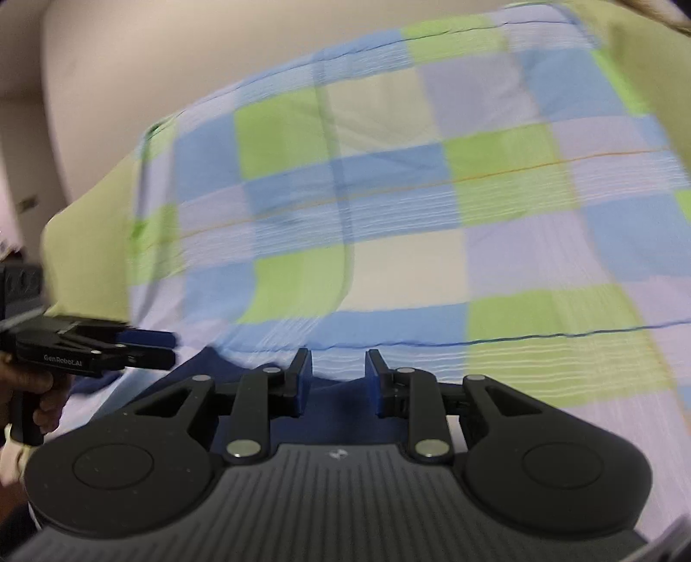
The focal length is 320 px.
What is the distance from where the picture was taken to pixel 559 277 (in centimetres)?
27.5

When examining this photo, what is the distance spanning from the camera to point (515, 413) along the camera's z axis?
0.07 metres

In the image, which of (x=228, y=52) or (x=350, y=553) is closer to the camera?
(x=350, y=553)

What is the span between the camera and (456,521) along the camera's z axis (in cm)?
3.6

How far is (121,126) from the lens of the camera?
2.992ft

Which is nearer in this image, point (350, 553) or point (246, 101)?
point (350, 553)

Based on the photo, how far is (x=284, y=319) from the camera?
0.40 meters

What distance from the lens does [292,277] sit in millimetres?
493

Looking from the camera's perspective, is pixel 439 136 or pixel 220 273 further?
pixel 220 273

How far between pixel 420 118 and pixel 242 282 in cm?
39.4

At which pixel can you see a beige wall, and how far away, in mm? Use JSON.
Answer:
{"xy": [129, 65], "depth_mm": 811}

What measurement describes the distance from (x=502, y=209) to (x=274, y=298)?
1.124ft

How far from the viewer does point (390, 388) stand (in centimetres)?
9.7

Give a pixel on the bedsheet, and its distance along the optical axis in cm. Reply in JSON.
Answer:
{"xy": [432, 216], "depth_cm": 43.6}

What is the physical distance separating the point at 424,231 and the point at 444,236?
0.100ft

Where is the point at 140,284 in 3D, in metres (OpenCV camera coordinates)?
(-0.406, 0.013, 0.589)

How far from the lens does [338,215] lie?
498 mm

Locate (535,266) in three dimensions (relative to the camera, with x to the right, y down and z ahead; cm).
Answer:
(21.7, -1.2, 30.8)

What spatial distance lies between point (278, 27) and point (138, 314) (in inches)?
29.72
